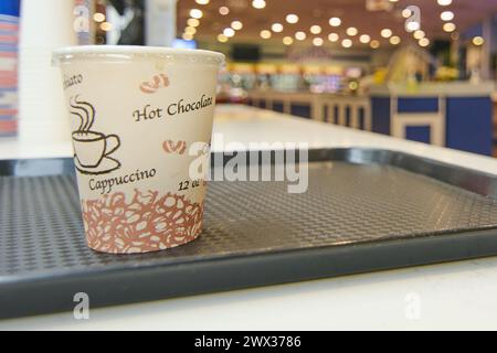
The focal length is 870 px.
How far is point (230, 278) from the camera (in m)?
0.442
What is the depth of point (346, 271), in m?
0.463
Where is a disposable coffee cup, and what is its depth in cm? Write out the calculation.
Location: (139, 142)
Edges: (137, 47), (144, 250)
Apparent size = √((144 - 137)² + (250 - 47)²) = 203 px
Actual size ≈ 10.9 cm
Distance from the camera = focal length · actual size / apparent size = 870 · 10.9 / 203 = 46.7 cm
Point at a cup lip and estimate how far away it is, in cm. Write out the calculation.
Location: (135, 52)
Edges: (53, 52), (223, 54)
Apparent size = √((223 - 53)² + (54 - 52)²) = 170 px
Actual size ≈ 8.9 cm
Distance from the camera = focal length · actual size / apparent size = 870 · 8.9 / 170 = 45.5 cm
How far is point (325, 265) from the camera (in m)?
0.457
